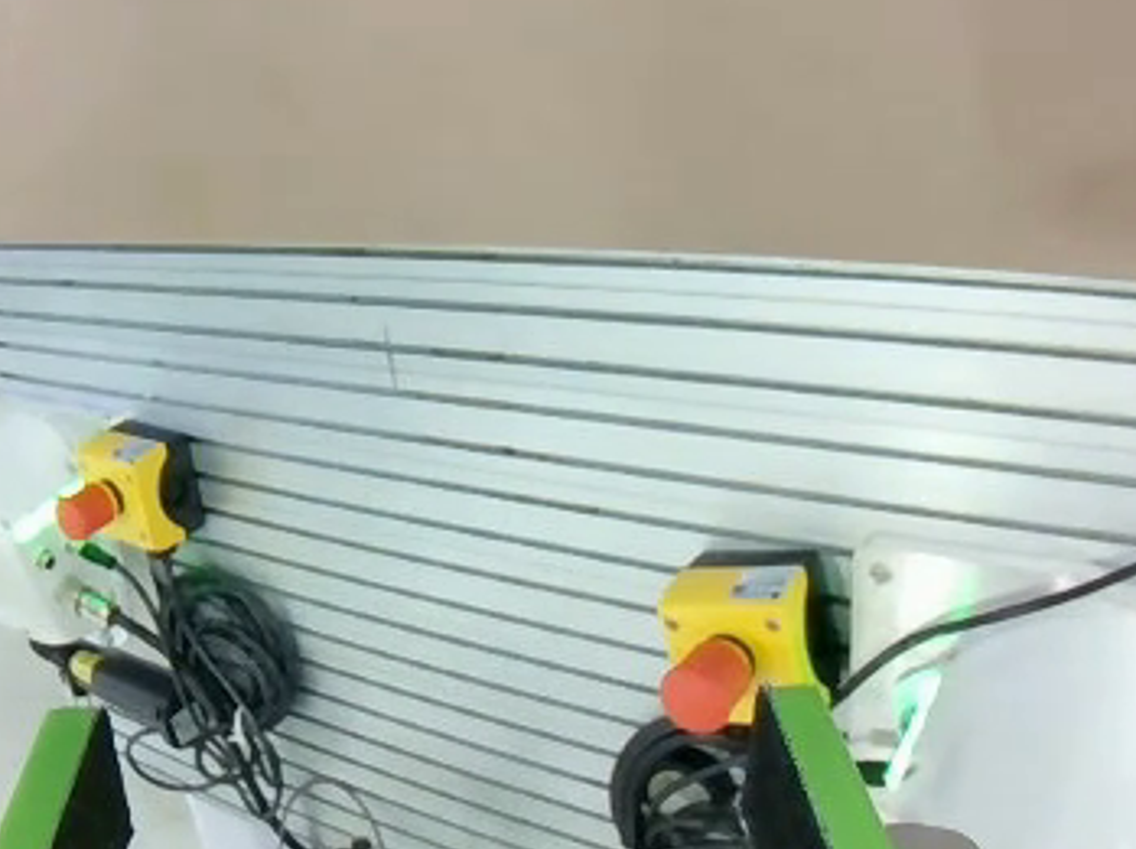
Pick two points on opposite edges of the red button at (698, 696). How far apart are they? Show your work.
Actual size ≈ 5.1 cm
Endpoints: (673, 722), (745, 650)
Apparent size = √((745 − 673)² + (722 − 650)²) = 102 px
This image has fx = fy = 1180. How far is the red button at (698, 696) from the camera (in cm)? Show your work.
Distance from the camera = focal length × actual size / apparent size = 1180 × 5.1 / 102 = 59.0 cm
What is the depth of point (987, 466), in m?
0.52
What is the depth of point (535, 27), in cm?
42.5
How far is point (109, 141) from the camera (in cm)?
59.4
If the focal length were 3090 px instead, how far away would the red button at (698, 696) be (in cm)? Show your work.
Distance from the camera = focal length × actual size / apparent size = 3090 × 5.1 / 102 = 154.5 cm
